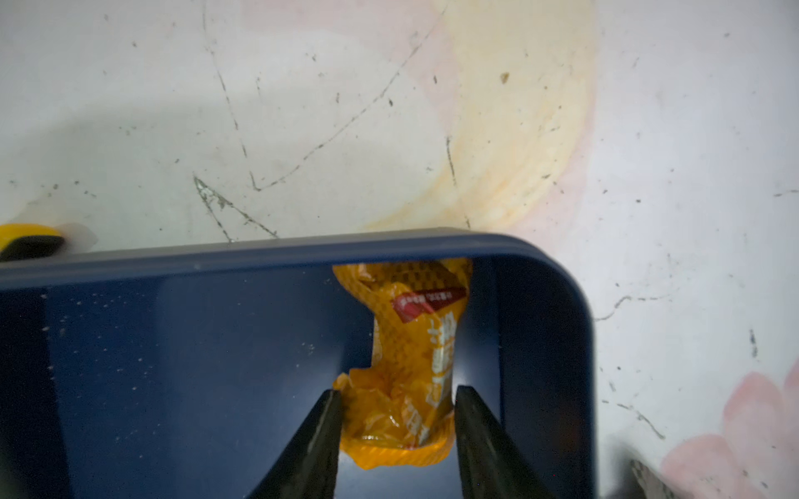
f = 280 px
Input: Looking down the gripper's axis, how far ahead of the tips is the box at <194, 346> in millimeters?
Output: 23 millimetres
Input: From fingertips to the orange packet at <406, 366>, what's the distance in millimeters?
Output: 12 millimetres
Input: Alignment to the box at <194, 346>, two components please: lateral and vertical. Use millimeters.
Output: left by 84 millimetres, then up by 1 millimetre
